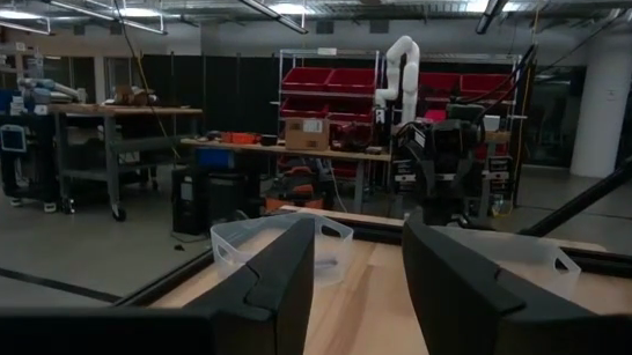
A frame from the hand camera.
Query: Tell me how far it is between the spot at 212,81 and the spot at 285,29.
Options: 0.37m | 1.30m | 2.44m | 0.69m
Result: 1.30m
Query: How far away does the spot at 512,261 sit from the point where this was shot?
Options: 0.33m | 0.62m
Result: 0.62m
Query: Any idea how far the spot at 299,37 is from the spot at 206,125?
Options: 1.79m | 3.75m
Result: 1.79m
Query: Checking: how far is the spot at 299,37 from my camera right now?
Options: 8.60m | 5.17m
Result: 5.17m
